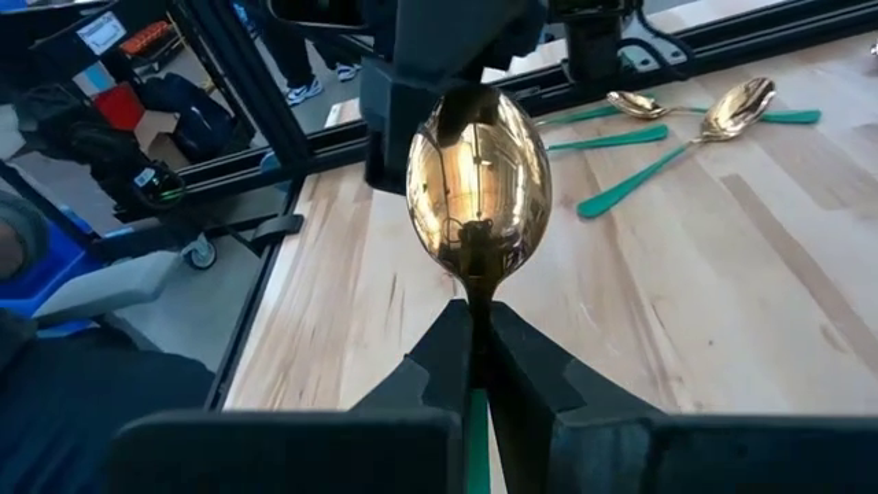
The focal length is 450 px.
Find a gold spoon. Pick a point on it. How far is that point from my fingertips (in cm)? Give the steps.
Where the fingertips would meet: at (480, 319), depth ≈ 10.9 cm
Gold spoon: at (738, 109), depth ≈ 37.7 cm
Forward = object depth − fingertip depth = 37.7 − 10.9 = 26.8 cm
Right of the fingertips ≈ 24.7 cm
Down from the fingertips ≈ -13.3 cm
Distance = √(forward² + right² + down²) = √(26.8² + 24.7² + (-13.3)²) = 38.8 cm
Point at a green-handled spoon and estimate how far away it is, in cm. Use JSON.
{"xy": [633, 103], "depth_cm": 44.2}
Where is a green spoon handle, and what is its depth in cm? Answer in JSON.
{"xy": [803, 117], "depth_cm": 37.3}
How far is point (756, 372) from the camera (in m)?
0.245
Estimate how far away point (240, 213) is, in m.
1.988
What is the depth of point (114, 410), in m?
0.498
